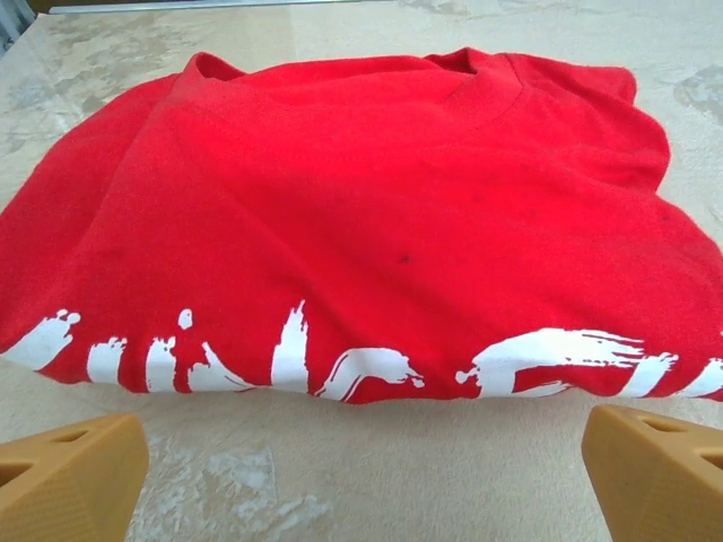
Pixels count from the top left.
Operator: What is the depth separation between pixel (x=672, y=427) and the white lettering located at (x=339, y=361), the farther of the two?
Robot: ~5.8 centimeters
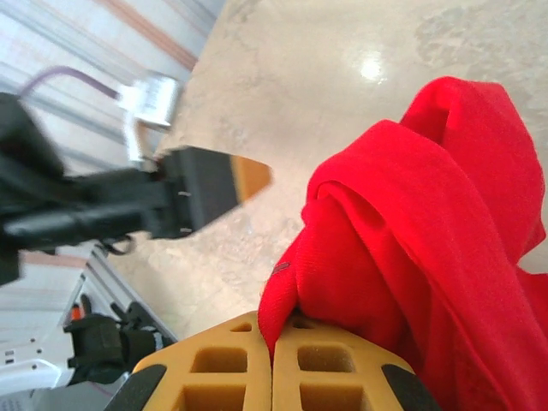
Operator: What is the depth separation between the red fabric located at (x=412, y=247) and pixel (x=86, y=267), the farther of the two?
Robot: ~68.9 centimeters
